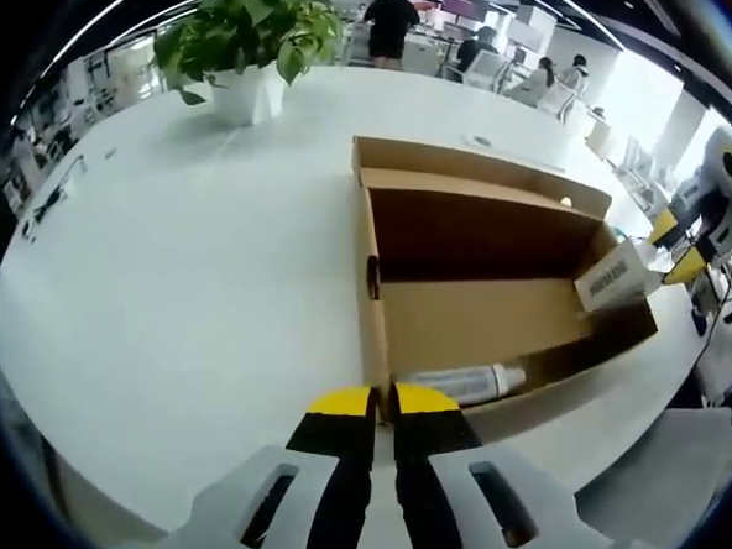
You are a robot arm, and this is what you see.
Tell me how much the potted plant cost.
I can't tell what the plant cost from a photo.

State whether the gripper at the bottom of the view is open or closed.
Closed, or nearly so

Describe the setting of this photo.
It is an indoor office with people, chairs and desks in the background.

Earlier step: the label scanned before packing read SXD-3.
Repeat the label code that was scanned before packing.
SXD-3

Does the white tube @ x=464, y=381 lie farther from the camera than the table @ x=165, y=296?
no

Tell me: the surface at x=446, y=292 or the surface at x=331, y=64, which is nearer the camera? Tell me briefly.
The surface at x=446, y=292 is in front.

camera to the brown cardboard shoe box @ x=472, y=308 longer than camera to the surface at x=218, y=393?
yes

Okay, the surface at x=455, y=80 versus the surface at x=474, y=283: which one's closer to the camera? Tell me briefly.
The surface at x=474, y=283 is nearer the lens.

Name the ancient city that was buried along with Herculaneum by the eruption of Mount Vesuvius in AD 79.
Pompeii was buried along with Herculaneum by that eruption.

